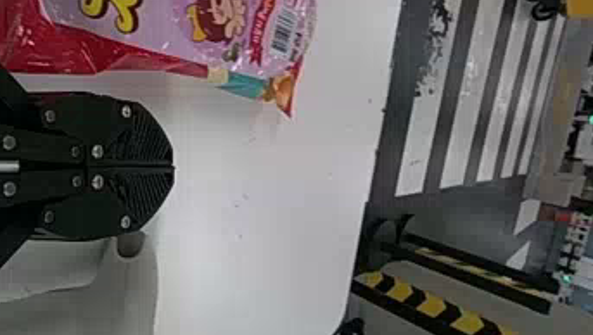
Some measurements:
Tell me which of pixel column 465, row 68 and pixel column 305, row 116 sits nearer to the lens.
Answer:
pixel column 305, row 116
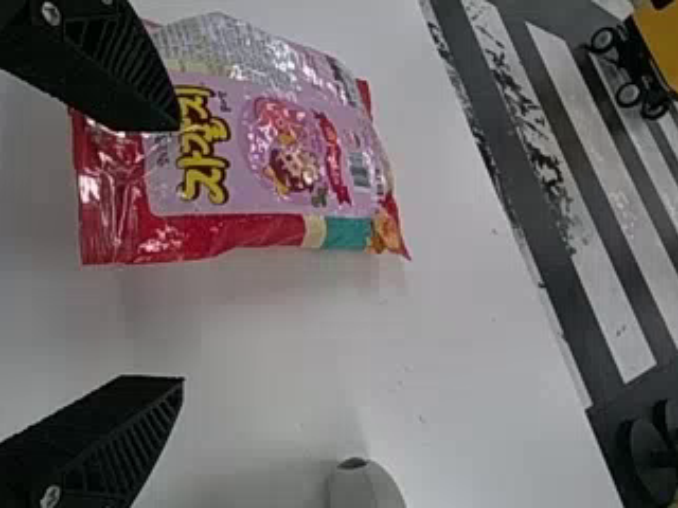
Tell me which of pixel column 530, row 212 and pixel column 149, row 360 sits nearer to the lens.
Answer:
pixel column 149, row 360
